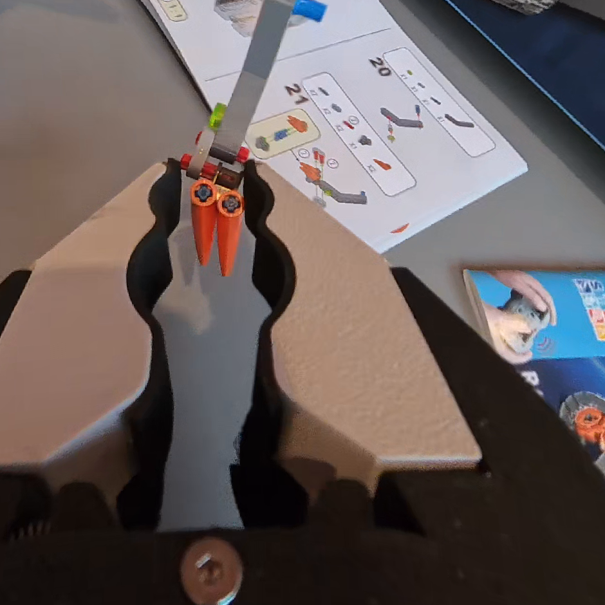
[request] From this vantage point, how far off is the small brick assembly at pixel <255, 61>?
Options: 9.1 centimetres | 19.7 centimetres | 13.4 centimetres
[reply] 13.4 centimetres
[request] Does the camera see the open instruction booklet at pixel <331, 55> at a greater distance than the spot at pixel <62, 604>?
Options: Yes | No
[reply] Yes
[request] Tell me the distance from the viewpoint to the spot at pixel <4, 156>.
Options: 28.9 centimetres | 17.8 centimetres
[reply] 17.8 centimetres
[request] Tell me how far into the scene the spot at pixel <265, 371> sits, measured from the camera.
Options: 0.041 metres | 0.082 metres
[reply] 0.082 metres
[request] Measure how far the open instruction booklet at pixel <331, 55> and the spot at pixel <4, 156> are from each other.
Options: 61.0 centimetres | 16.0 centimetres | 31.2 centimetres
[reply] 16.0 centimetres
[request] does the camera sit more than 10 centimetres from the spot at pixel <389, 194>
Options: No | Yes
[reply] Yes
